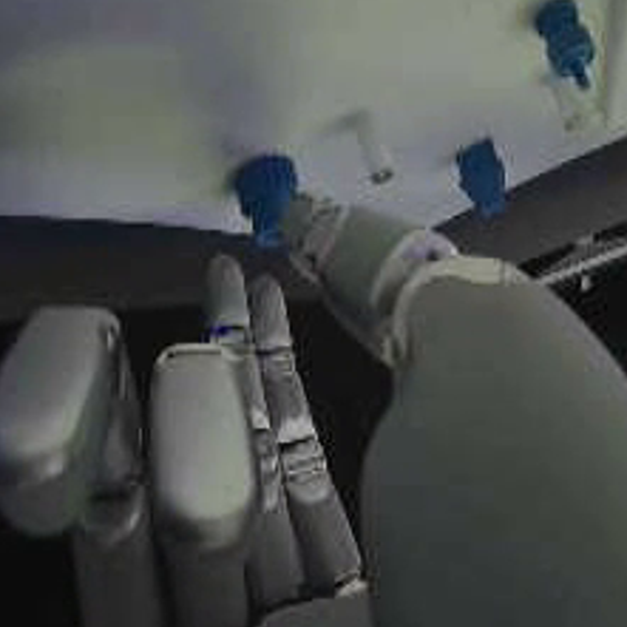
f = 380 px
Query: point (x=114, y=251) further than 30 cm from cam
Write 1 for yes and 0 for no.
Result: 0
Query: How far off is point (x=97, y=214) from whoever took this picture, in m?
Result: approximately 0.125 m
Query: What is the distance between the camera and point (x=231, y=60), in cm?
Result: approximately 8.7 cm
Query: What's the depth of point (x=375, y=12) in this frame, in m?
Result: approximately 0.084 m
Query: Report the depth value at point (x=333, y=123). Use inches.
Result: approximately 4.9 in
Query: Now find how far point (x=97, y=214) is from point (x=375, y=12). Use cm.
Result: approximately 10.4 cm
